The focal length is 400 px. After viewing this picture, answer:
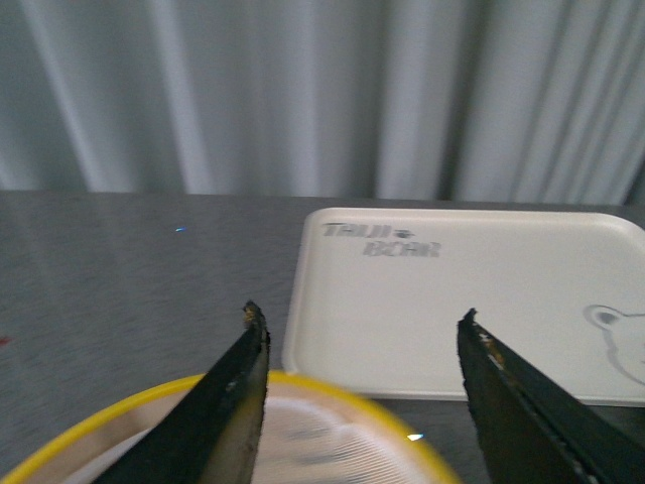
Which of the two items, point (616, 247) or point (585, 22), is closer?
point (585, 22)

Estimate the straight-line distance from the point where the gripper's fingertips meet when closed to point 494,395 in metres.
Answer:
0.035

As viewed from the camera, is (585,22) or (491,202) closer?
(585,22)

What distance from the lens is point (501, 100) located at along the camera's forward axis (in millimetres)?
473

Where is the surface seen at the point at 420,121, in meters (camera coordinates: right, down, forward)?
(0.120, -0.154, 0.489)

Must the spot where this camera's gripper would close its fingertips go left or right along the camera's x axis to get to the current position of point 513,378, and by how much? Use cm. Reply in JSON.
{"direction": "right", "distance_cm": 2.7}

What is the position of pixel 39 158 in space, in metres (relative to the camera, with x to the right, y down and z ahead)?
(-0.411, -0.130, 0.580)

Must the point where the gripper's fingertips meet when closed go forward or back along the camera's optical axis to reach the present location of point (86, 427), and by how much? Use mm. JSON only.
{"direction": "forward", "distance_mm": 90}

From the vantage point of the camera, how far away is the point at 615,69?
1.435 feet

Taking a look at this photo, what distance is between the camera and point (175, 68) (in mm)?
482

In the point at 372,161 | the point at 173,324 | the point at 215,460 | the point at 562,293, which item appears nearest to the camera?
the point at 215,460

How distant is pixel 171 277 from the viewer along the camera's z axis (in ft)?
1.390

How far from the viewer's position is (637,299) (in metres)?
0.388

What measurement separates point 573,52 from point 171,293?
491 mm

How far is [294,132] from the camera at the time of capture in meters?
0.522

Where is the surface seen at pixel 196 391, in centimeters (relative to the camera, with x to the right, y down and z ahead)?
(-2.3, 2.6, 7.2)

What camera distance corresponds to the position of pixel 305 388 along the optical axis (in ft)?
0.716

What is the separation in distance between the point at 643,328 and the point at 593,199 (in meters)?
0.249

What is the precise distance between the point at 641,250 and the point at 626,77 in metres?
0.199

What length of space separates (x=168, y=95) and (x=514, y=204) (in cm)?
48.0

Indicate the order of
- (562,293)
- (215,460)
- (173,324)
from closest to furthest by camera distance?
1. (215,460)
2. (173,324)
3. (562,293)

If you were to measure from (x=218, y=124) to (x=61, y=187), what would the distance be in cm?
28.2

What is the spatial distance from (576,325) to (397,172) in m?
0.277

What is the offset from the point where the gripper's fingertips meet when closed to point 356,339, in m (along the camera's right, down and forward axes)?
(0.020, 0.055, 0.236)

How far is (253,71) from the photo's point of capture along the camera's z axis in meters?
0.484

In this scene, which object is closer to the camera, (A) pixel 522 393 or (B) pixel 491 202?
(A) pixel 522 393

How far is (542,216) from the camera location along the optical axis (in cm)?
52.9
